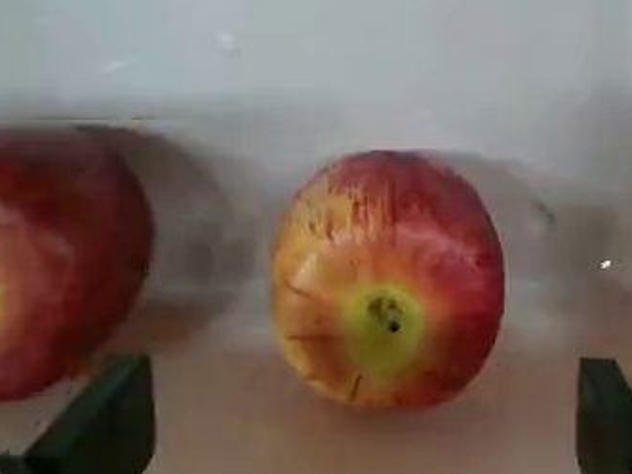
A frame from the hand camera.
Prompt: I'd like to know the width of the apple. (in m) A rough figure will do.
Response: approx. 0.06 metres

Prompt: What is the distance between the camera and the apple in m? A rough figure will do.
Response: approx. 0.18 metres

